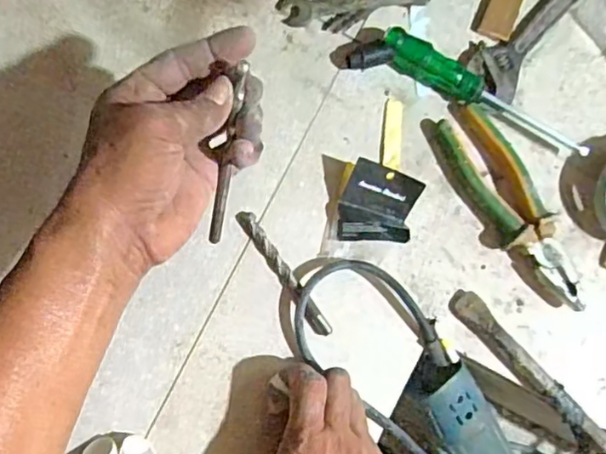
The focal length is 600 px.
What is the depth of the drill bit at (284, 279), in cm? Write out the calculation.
Edges: (241, 211), (327, 336)
True size across the view ≈ 12.1 cm
Apparent size = √((327 - 241)² + (336 - 211)²) = 152 px
Depth = focal length · true size / apparent size = 600 · 12.1 / 152 = 47.8 cm
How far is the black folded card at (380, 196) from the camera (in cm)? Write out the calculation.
Edges: (365, 158), (341, 241)
True size across the view ≈ 7.0 cm
Apparent size = √((365 - 341)² + (241 - 158)²) = 86 px
Depth = focal length · true size / apparent size = 600 · 7.0 / 86 = 48.8 cm
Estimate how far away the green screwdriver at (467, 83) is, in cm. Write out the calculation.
Edges: (385, 43), (587, 150)
True size across the view ≈ 19.1 cm
Apparent size = √((587 - 385)² + (150 - 43)²) = 229 px
Depth = focal length · true size / apparent size = 600 · 19.1 / 229 = 50.0 cm
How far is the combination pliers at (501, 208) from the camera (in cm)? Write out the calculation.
Edges: (454, 105), (573, 310)
True size across the view ≈ 19.7 cm
Apparent size = √((573 - 454)² + (310 - 105)²) = 237 px
Depth = focal length · true size / apparent size = 600 · 19.7 / 237 = 49.9 cm
